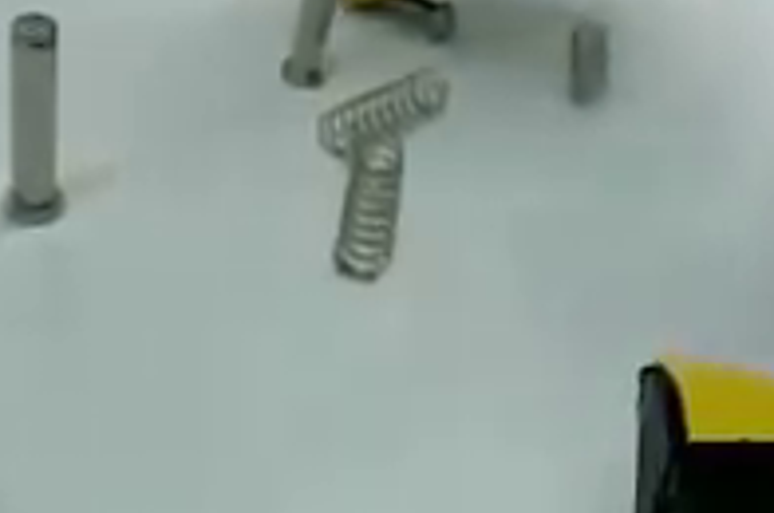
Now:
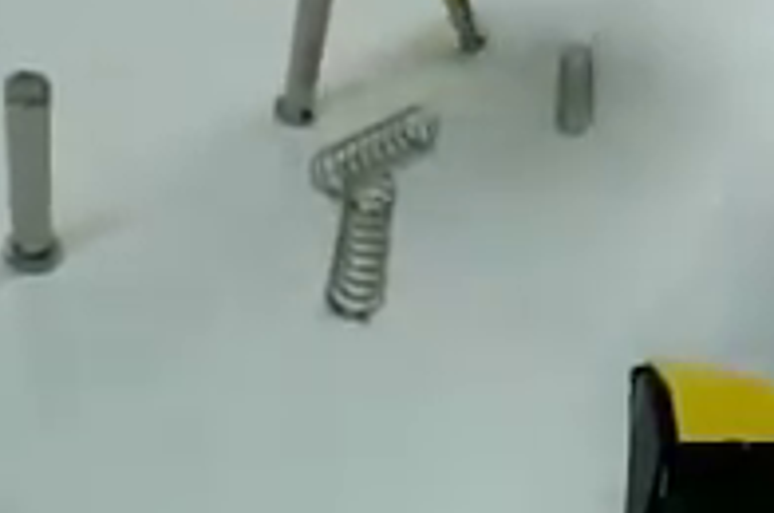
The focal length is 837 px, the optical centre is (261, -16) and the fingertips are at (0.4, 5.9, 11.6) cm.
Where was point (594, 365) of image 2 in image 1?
[604, 335]
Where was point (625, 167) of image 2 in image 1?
[637, 136]
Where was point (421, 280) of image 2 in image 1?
[426, 246]
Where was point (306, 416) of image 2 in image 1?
[311, 379]
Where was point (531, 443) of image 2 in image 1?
[539, 414]
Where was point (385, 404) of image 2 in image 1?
[388, 375]
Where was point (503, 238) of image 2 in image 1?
[513, 206]
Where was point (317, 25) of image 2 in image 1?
out of view
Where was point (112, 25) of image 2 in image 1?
out of view
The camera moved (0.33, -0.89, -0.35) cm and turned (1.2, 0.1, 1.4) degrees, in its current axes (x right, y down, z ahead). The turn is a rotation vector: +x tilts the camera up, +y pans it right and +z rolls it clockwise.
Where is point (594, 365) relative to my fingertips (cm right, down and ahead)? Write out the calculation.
Match in image 1: (604, 335)
Lens distortion: significant, but it mostly cancels in the depth
With the camera's turn undone = (604, 335) rotated by (-1.2, -0.1, -1.4) degrees = (614, 347)
Shift in x = 614 - 594 = 20 px
Pixels from centre = 614 - 261 = 353 px
Depth = (focal length * move right - pixels from centre * move ahead) / shift = (837 * 0.33 - 353 * (-0.35)) / 20 = (276.21 - (-123.55)) / 20 = 399.76 / 20 = 20.0 cm
Right of the camera ≈ 9.2 cm
Down from the camera ≈ 10.5 cm
From the fingertips = (right, down, depth) - fingertips = (9.2, 10.5, 20.0) - (0.4, 5.9, 11.6) = (8.8, 4.6, 8.4) cm
Would the fingertips close on that exact spot? no
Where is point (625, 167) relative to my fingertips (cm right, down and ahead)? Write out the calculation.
Match in image 1: (637, 136)
Lens distortion: too large to triangulate
Estimated depth ≈ 29.5 cm
Right of the camera ≈ 14.0 cm
Down from the camera ≈ 7.1 cm
From the fingertips = (right, down, depth) - fingertips = (14.0, 7.1, 29.5) - (0.4, 5.9, 11.6) = (13.6, 1.2, 17.9) cm
Would the fingertips close on that exact spot? no
